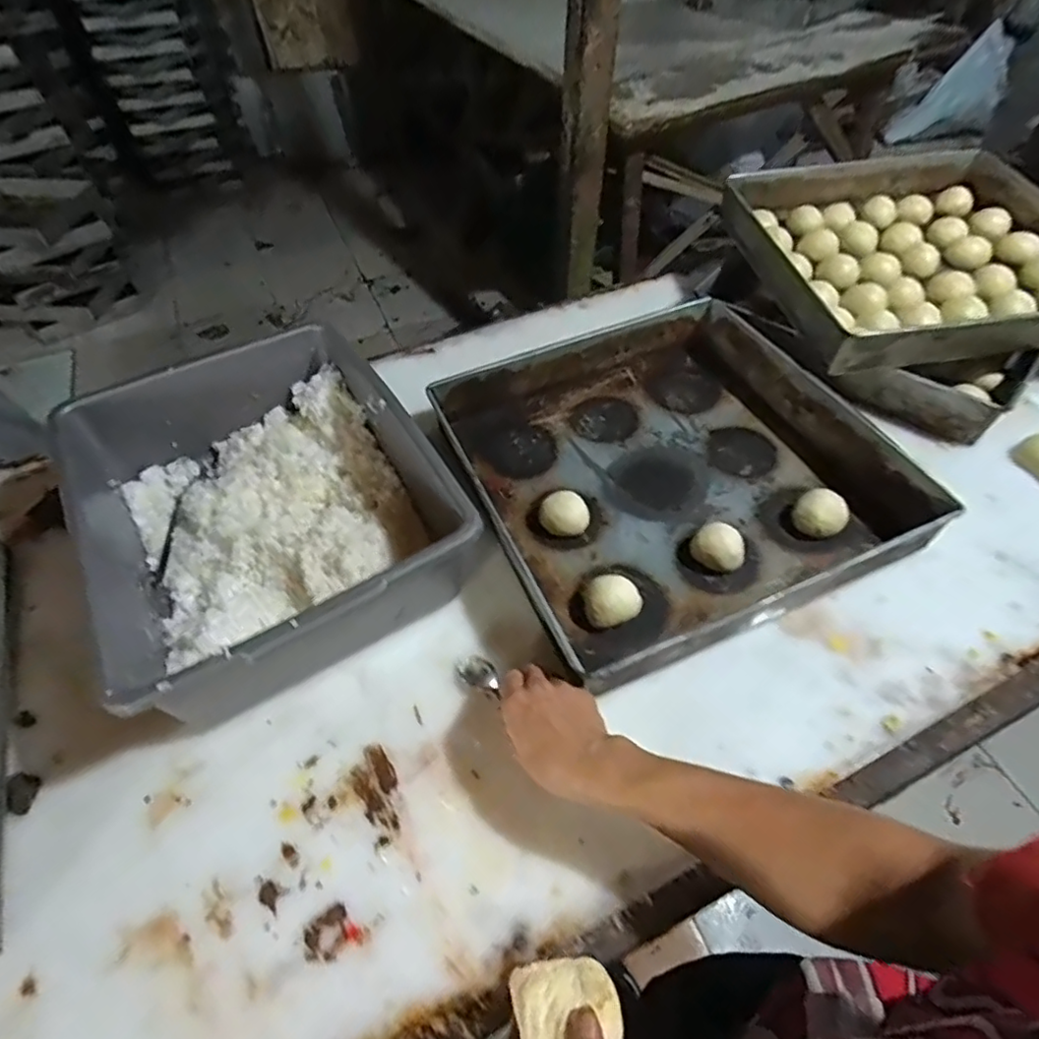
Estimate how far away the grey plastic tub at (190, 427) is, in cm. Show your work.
Edges: (96, 647), (483, 519)
True size ≈ 41.4 cm
Size in pixels = √((483 - 96)² + (647 - 519)²) = 408 px
Focal length ≈ 600 px
Depth = focal length · true size / size in pixels = 600 · 41.4 / 408 = 60.9 cm
